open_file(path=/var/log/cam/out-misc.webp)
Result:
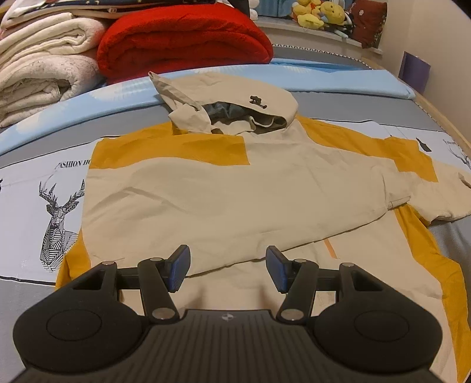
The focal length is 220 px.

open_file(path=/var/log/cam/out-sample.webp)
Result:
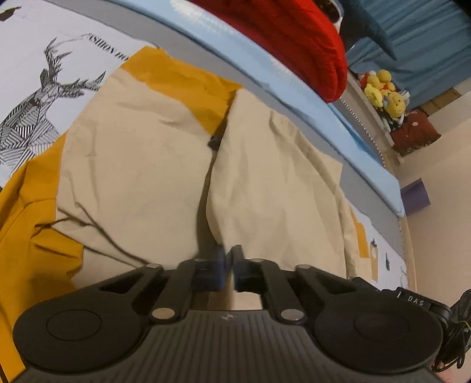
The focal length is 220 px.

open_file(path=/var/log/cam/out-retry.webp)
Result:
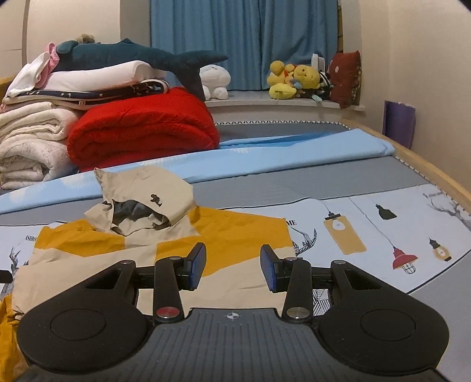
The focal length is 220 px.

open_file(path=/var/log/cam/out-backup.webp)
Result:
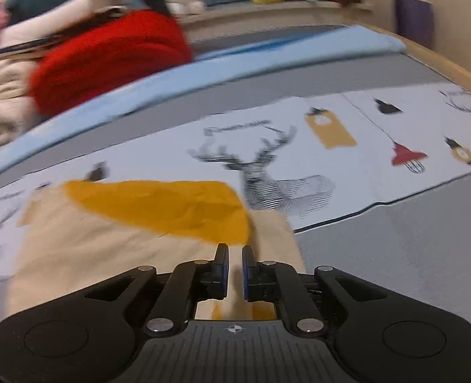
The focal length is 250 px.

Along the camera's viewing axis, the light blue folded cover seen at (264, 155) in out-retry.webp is 720 mm out.
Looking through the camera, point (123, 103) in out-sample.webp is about 183 mm away.
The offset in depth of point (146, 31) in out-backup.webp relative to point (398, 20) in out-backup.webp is -194 mm.
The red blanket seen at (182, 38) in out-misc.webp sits 490 mm from the camera.
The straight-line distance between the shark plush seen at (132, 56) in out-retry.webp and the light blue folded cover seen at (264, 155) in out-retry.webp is 660 mm.
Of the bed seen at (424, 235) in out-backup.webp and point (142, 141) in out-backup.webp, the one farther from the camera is point (142, 141) in out-backup.webp.
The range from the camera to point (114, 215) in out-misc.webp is 257 mm.
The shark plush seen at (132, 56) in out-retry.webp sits 676 mm from the camera.
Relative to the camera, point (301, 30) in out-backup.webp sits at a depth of 944 mm.
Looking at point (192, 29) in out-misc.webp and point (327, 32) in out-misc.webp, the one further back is point (327, 32) in out-misc.webp.
